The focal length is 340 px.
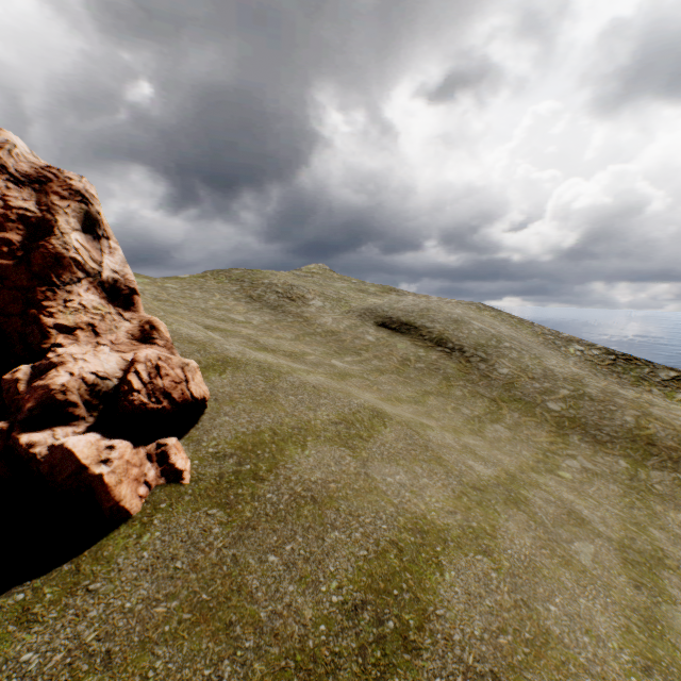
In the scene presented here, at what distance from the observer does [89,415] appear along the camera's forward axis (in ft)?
19.0

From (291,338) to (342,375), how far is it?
5.97 metres

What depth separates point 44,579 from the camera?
4.01 m

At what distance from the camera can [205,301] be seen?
2658cm

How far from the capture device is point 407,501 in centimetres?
648

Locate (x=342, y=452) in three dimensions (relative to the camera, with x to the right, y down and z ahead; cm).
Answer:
(3, 240, 727)

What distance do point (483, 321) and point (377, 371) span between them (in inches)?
651

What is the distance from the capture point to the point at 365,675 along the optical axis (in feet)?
12.6

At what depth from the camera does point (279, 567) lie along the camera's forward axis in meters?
4.64

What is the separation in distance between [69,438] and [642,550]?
530 inches

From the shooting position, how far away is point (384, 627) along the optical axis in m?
4.24

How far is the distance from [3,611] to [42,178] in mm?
9297

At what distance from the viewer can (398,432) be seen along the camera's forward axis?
9.23 metres

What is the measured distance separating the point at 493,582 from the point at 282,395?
565 cm

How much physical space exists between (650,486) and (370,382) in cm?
1250

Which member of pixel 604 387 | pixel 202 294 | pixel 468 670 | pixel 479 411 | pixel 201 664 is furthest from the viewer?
pixel 202 294

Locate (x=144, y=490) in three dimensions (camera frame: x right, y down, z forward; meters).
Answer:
(-2.96, 2.26, 5.14)

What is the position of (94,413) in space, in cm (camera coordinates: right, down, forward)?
(-425, 126, 588)

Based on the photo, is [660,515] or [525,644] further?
[660,515]

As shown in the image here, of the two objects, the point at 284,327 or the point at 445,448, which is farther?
the point at 284,327

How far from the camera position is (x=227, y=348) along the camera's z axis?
405 inches

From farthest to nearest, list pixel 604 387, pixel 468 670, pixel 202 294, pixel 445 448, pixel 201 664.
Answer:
pixel 202 294
pixel 604 387
pixel 445 448
pixel 468 670
pixel 201 664

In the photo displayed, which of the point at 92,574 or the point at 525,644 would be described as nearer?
the point at 92,574
